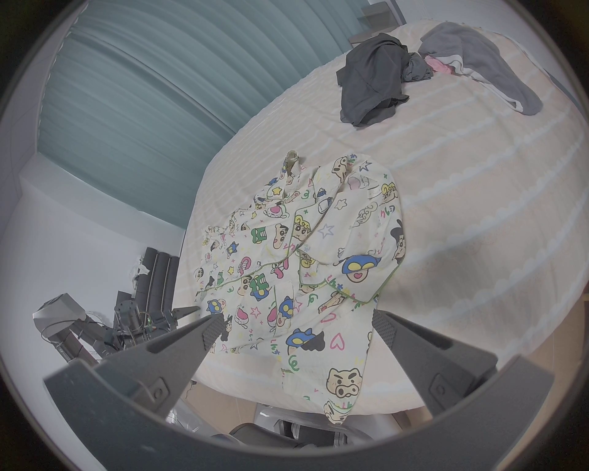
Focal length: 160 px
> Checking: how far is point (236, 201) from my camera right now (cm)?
53.1 cm
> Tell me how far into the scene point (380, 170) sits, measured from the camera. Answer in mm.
220 mm
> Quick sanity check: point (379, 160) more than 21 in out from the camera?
no
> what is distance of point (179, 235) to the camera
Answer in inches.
80.9 in
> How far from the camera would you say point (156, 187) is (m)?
1.493 m
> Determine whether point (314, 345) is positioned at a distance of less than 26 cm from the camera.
yes
